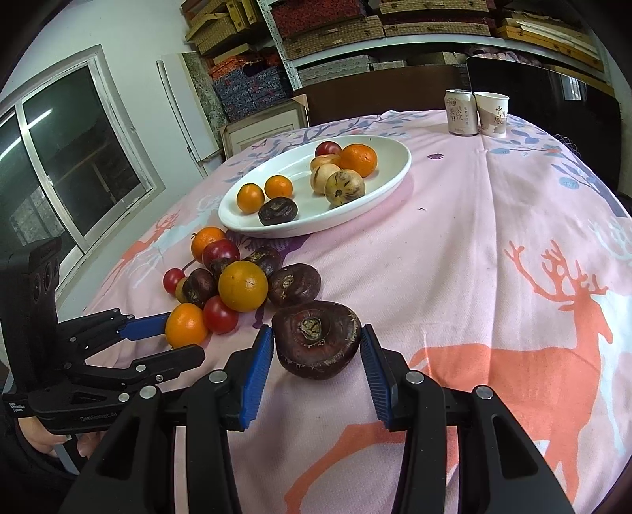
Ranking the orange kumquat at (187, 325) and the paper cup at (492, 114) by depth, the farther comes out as the paper cup.
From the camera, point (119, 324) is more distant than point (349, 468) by 6.1 centimetres.
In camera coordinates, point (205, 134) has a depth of 133.3 centimetres.
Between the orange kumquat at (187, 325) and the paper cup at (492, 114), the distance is 54.1 centimetres.
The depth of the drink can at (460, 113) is 32.2 centimetres.
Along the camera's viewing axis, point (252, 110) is 133.2 centimetres out.
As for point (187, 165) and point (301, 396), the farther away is point (187, 165).
